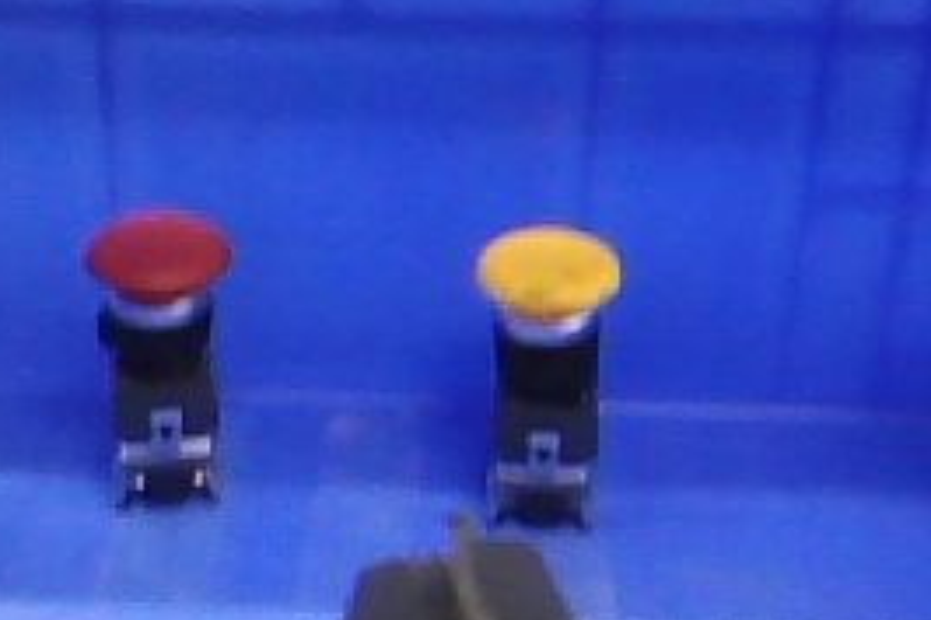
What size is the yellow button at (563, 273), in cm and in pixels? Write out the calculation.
Physical span: about 3.8 cm
Edge pixels: (477, 273), (621, 273)
Apparent span = 621 - 477 = 144 px
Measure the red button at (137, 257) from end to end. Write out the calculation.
Physical span: about 3.9 cm
Edge pixels: (85, 257), (232, 257)
Apparent span = 232 - 85 = 147 px
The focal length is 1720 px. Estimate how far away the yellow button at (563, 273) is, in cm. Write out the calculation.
Depth = focal length * physical span / apparent span = 1720 * 3.8 / 144 = 45.4 cm
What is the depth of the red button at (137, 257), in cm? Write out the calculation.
Depth = focal length * physical span / apparent span = 1720 * 3.9 / 147 = 45.6 cm
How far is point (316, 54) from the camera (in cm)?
48.5
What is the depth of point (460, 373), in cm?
53.1
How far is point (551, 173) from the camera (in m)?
0.502
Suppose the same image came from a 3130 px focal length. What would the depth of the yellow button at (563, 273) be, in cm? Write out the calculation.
Depth = focal length * physical span / apparent span = 3130 * 3.8 / 144 = 82.6 cm
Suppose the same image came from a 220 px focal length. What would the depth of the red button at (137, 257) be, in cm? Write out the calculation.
Depth = focal length * physical span / apparent span = 220 * 3.9 / 147 = 5.8 cm
